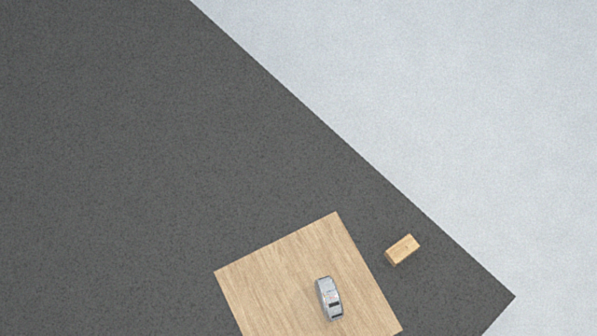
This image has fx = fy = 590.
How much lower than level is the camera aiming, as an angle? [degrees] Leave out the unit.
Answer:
68
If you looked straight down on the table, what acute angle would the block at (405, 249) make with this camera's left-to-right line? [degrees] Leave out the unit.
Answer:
36
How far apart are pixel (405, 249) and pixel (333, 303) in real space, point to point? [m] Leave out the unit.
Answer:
0.202
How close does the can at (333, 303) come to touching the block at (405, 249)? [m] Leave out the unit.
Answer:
0.126
